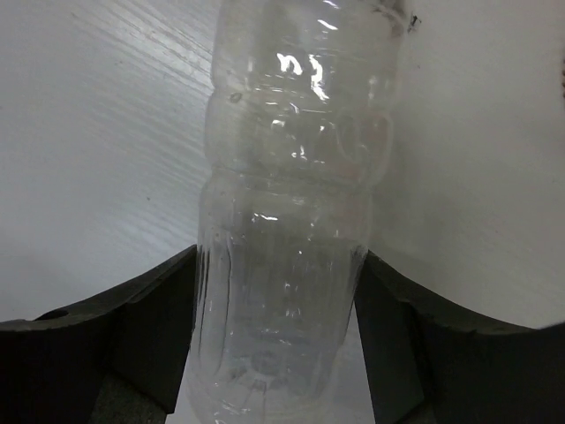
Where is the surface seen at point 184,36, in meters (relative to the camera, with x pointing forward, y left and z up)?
(0.147, 0.045, 0.074)

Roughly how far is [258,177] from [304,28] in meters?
0.063

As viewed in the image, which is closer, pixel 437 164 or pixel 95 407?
pixel 95 407

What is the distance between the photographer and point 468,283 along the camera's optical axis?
0.165 metres

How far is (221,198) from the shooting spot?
5.66 inches

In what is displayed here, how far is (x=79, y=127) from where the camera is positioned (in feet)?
0.516

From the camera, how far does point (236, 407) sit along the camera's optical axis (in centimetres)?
16.4

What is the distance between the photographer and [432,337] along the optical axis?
64 millimetres

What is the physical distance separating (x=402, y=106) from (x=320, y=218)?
0.061 meters

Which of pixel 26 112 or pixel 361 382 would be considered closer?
pixel 26 112

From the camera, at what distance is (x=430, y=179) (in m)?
0.155

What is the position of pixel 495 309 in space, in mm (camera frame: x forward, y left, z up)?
(168, -100, -49)

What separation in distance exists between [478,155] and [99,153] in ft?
0.564

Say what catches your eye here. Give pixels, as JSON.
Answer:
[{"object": "plain clear bottle", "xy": [291, 204]}]

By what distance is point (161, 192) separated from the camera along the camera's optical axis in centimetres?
16.2

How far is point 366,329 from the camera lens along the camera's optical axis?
11.7 cm

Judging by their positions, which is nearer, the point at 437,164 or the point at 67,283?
the point at 437,164

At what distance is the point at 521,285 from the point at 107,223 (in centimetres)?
20.2
